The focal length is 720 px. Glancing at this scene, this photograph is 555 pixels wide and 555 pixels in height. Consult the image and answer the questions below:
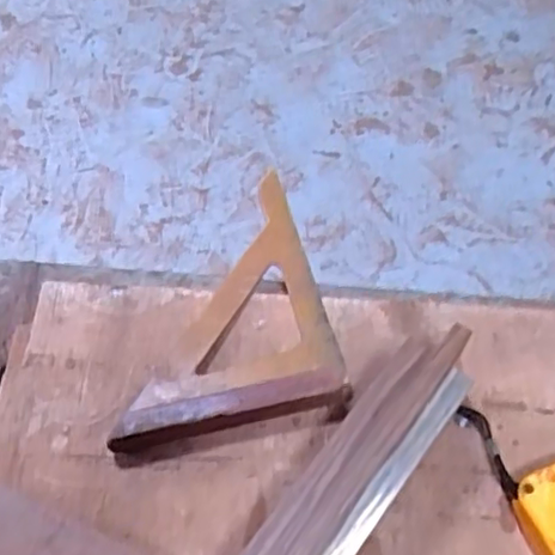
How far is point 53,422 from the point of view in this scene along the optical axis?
1.428ft

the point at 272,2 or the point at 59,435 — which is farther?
the point at 272,2

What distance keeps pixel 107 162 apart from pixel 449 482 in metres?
1.174

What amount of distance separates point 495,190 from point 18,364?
1161 mm

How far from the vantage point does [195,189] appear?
4.623 feet

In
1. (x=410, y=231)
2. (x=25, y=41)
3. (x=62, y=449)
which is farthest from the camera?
(x=25, y=41)

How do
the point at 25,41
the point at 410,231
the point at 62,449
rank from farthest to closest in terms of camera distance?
the point at 25,41
the point at 410,231
the point at 62,449

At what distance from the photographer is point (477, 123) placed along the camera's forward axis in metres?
1.506

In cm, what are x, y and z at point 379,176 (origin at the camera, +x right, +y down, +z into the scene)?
(20.1, -20.2, 143.6)

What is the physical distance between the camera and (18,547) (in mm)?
377

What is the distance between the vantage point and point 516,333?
470mm

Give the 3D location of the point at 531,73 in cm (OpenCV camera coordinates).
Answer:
(54.6, -44.2, 157.2)

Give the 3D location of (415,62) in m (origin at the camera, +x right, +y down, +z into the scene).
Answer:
(0.308, -0.480, 1.602)

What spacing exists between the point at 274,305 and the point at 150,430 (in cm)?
11.6

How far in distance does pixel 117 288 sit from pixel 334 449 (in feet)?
0.610

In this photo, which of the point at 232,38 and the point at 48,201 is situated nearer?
the point at 48,201

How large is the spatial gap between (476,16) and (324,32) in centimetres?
36.2

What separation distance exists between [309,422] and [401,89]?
125.6 centimetres

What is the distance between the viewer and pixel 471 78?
5.192ft

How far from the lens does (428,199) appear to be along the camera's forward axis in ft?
4.644

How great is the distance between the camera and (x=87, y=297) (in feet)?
1.553

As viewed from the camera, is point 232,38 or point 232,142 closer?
point 232,142

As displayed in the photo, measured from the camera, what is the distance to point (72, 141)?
1.463 metres
